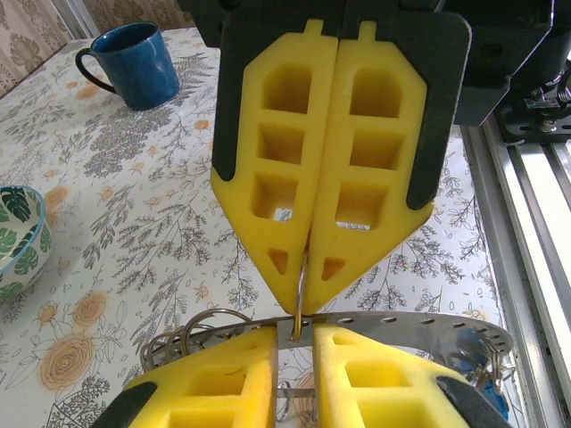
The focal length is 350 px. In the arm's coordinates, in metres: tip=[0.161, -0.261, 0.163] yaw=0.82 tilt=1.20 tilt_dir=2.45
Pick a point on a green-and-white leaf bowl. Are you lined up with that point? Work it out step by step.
Green-and-white leaf bowl: pixel (24, 229)
Where the gripper would land, going straight down: (295, 341)
Offset right in the picture ~ -0.285 m
Offset up in the picture ~ 0.180 m
Picture right, in the arm's axes = (cos(yaw), sin(yaw)) = (cos(0.82), sin(0.82)) = (0.682, 0.731)
Picture up, in the arm's axes = (-sin(yaw), cos(yaw)) = (-0.731, 0.682)
Move = offset right * picture right + offset up * picture up = -0.285 * (0.682, 0.731) + 0.180 * (-0.731, 0.682) = (-0.326, -0.086) m
New position = tip + move = (0.161, -0.261) + (-0.326, -0.086) = (-0.165, -0.347) m
Length of the move = sqrt((-0.326)**2 + (-0.086)**2) = 0.337 m
Lined up (within 0.02 m)? 0.337 >= 0.02, so no
